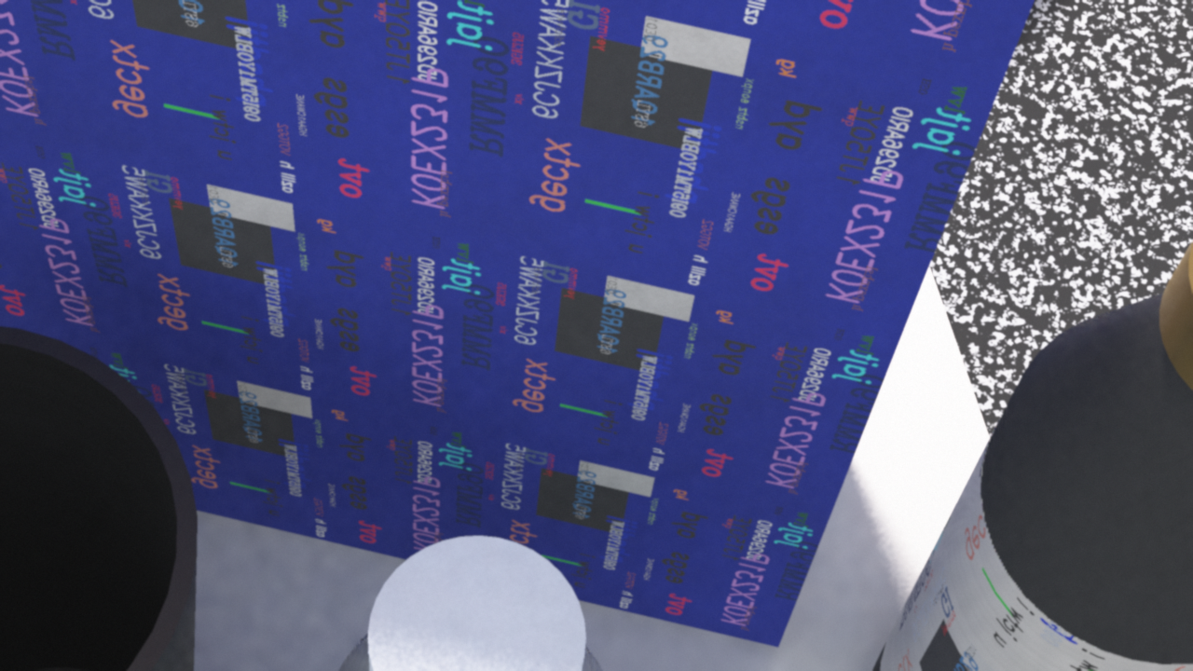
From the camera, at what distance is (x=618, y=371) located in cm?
35.2

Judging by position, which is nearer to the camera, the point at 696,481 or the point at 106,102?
the point at 106,102

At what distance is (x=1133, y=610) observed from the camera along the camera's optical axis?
1.037 feet

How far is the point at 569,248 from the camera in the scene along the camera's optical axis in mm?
323

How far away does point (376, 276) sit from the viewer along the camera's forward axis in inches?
13.50

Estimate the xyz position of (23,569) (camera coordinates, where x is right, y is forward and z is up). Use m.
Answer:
(-0.104, 0.386, -0.042)

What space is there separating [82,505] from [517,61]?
0.13m

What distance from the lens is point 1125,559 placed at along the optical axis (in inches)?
12.27

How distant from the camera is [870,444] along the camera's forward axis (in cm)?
46.0

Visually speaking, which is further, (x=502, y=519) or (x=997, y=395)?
(x=997, y=395)

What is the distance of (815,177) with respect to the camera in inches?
11.57

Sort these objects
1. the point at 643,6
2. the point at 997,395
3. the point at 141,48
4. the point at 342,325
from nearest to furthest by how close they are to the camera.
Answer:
the point at 643,6, the point at 141,48, the point at 342,325, the point at 997,395

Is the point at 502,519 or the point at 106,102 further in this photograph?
the point at 502,519

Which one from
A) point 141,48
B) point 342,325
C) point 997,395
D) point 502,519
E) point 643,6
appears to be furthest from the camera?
point 997,395

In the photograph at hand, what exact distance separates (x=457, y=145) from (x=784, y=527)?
0.12 m

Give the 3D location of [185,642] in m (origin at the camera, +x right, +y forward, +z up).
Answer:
(-0.062, 0.324, -0.047)

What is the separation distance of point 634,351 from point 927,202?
0.07 meters

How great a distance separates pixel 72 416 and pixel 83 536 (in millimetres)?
40

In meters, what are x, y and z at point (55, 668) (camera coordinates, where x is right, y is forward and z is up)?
(-0.106, 0.418, -0.065)

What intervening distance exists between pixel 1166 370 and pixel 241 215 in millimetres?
143

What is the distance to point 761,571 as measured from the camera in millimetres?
406

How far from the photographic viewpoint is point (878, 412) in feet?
1.52

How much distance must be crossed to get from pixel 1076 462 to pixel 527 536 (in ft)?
0.44
